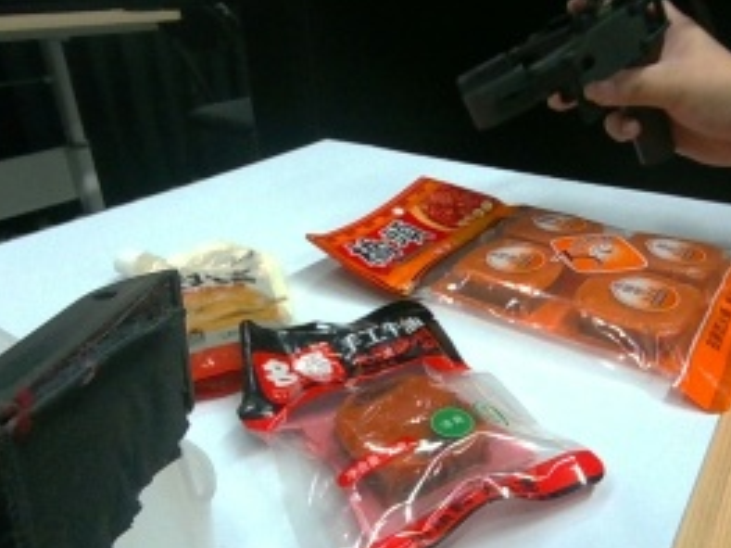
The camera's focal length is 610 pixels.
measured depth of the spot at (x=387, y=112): 150 centimetres
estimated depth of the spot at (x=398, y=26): 139 centimetres
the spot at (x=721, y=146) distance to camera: 36 centimetres
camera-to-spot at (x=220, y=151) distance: 269 centimetres
